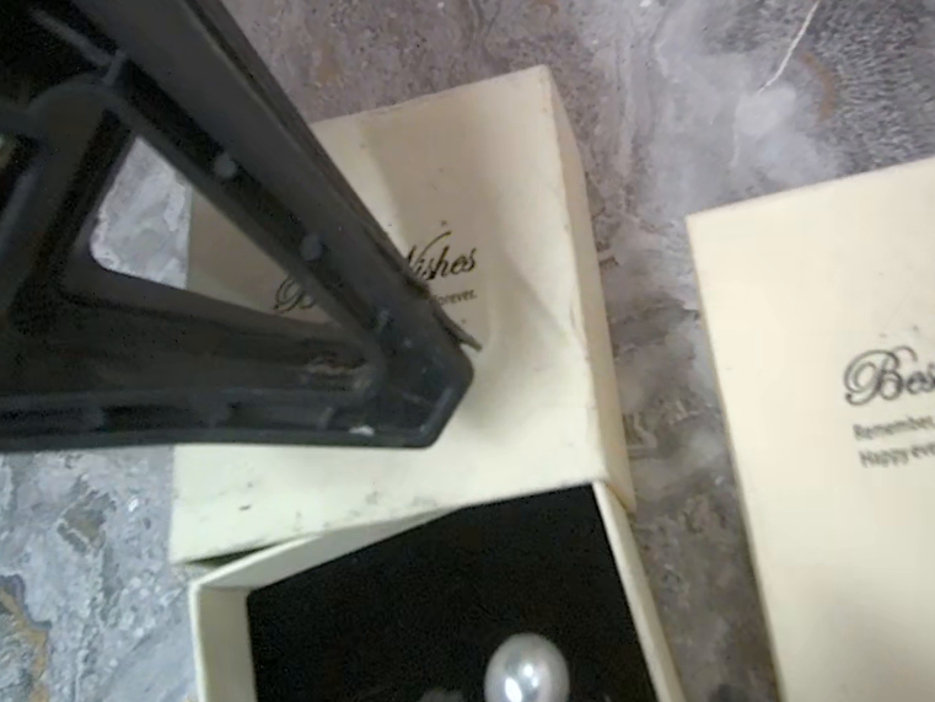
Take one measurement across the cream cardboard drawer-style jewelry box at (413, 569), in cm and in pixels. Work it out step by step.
True span ≈ 7.7 cm
Edges: (191, 599), (633, 541)
Apparent span = sqrt((633 - 191)^2 + (599 - 541)^2) = 446 px
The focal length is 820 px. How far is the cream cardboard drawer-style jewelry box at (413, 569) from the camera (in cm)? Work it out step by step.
Distance = focal length * true span / apparent span = 820 * 7.7 / 446 = 14.2 cm
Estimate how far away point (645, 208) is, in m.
0.189
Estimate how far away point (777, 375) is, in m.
0.133
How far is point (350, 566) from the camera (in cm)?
15.0
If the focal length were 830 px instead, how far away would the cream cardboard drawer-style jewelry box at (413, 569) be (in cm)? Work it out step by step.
Distance = focal length * true span / apparent span = 830 * 7.7 / 446 = 14.3 cm
